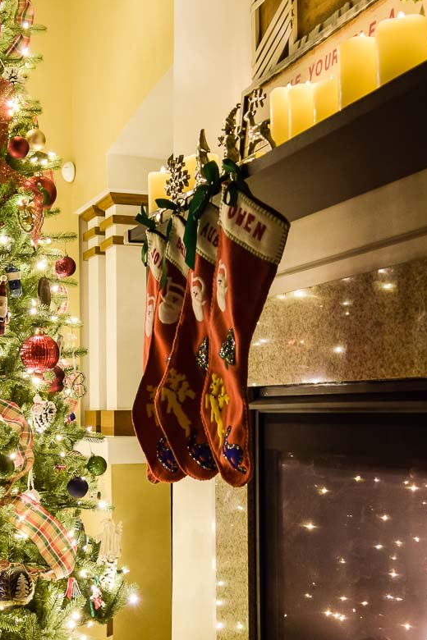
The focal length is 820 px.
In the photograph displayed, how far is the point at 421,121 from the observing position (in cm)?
125

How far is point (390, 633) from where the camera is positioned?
1.58 metres

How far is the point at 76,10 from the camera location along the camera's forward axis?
15.2 feet

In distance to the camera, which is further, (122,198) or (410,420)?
(122,198)

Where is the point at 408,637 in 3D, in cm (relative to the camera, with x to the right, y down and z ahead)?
(36, 59, 153)

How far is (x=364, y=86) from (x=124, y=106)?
243 cm

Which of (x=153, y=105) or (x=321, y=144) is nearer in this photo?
(x=321, y=144)

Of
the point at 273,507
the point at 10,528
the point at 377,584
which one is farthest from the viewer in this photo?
the point at 10,528

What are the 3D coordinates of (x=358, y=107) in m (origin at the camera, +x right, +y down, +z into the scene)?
(0.21, -0.32, 1.24)

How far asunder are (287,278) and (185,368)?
33 centimetres

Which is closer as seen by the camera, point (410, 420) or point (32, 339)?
point (410, 420)

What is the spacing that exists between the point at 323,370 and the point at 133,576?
240cm

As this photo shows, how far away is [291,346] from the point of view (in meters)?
1.93

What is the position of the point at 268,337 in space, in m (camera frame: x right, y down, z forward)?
(0.14, 0.04, 2.03)

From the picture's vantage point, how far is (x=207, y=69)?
99.5 inches

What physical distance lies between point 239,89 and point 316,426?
3.34 ft

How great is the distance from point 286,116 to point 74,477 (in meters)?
1.38

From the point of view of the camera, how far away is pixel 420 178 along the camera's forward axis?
1526 millimetres

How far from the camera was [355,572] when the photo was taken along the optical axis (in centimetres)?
169

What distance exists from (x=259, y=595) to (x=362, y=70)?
1.27 m

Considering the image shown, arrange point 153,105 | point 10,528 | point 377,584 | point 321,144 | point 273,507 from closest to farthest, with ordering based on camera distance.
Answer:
point 321,144, point 377,584, point 273,507, point 10,528, point 153,105

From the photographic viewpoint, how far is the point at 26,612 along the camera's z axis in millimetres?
2488

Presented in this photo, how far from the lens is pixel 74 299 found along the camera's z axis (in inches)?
184
